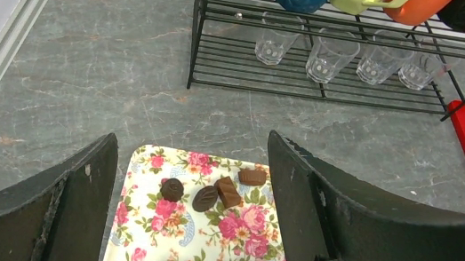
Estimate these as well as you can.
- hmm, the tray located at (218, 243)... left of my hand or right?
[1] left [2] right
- 2
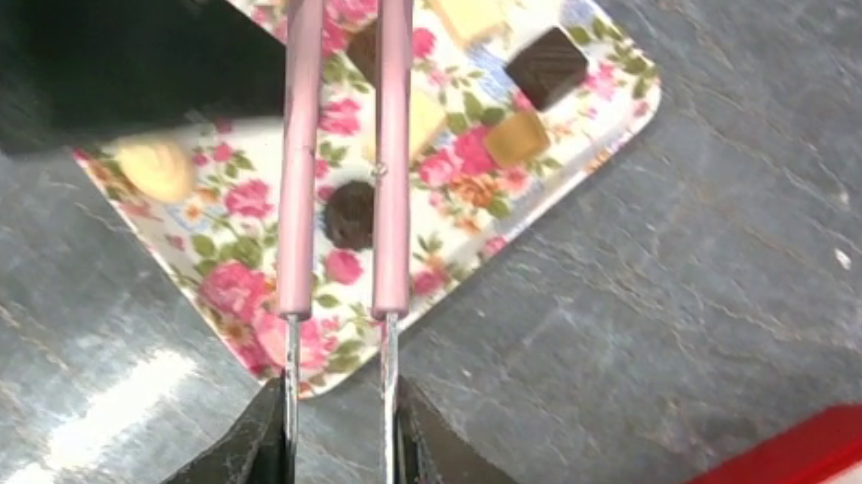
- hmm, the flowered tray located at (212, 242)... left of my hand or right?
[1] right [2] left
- 2
